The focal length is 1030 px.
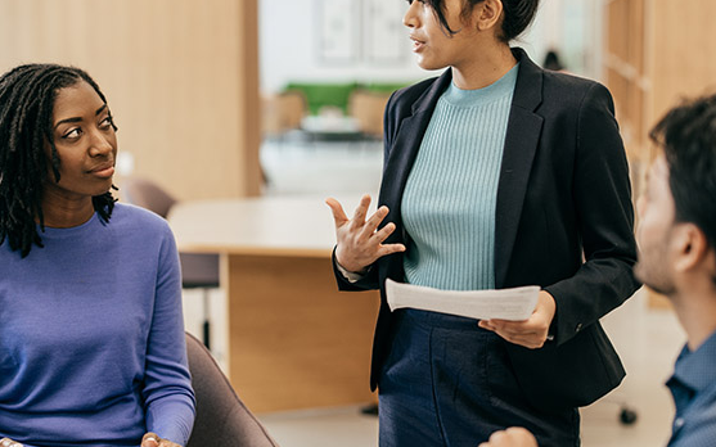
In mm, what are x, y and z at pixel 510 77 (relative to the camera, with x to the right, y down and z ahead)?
(269, -257, 1805)

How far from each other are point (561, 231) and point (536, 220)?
50mm

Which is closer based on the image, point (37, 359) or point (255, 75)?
point (37, 359)

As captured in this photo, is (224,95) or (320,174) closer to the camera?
(224,95)

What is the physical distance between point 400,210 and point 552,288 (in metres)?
0.33

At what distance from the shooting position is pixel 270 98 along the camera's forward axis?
626 inches

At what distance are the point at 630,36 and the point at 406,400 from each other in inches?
300

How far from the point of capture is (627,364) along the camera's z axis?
486 cm

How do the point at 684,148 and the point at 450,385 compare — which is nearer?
the point at 684,148

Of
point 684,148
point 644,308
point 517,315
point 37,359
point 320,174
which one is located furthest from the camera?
point 320,174

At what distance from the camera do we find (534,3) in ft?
5.91

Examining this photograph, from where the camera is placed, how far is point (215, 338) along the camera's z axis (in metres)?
5.38

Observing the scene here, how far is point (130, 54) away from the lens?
263 inches

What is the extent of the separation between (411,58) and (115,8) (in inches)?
448

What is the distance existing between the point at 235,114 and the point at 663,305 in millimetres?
2911

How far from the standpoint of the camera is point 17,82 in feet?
6.09

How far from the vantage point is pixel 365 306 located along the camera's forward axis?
14.3 feet

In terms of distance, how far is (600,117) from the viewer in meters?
1.71

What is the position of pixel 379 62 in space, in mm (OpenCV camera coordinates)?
(377, -2786, 17723)

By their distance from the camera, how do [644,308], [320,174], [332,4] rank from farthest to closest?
1. [332,4]
2. [320,174]
3. [644,308]

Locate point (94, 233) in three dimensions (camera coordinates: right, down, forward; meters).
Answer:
(-0.48, 0.02, 1.88)

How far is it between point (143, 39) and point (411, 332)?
527 centimetres

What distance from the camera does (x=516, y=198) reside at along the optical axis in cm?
170
